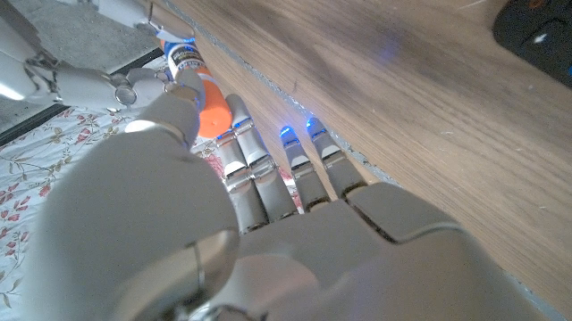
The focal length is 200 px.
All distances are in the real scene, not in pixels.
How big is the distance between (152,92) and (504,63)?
0.240m

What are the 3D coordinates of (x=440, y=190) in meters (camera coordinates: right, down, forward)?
(0.167, 0.025, 0.210)

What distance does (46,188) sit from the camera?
1.775 feet

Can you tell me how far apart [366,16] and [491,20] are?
76 millimetres

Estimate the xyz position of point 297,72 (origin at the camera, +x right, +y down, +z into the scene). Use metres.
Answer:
(0.020, -0.111, 0.261)

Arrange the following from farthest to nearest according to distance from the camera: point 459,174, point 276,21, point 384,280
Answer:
point 276,21 → point 459,174 → point 384,280

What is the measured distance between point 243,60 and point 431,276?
36.4 centimetres

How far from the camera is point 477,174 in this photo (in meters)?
0.172

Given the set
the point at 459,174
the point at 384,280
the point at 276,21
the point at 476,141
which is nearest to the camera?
the point at 384,280

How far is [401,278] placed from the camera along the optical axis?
5.1cm

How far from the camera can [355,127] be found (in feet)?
0.805

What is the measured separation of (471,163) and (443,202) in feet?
0.203

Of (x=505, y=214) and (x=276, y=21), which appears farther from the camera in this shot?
(x=276, y=21)

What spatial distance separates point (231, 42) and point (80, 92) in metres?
0.247

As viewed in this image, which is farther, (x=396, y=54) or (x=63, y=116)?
(x=63, y=116)

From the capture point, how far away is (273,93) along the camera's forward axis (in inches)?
13.35

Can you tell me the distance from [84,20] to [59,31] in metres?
0.081

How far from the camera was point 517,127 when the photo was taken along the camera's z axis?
0.133m

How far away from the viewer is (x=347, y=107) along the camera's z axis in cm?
23.4

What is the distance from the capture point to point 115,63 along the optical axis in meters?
0.786

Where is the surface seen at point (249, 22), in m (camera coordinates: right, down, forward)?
(-0.043, -0.176, 0.269)

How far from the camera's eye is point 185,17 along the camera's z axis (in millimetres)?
406

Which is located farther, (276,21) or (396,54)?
(276,21)
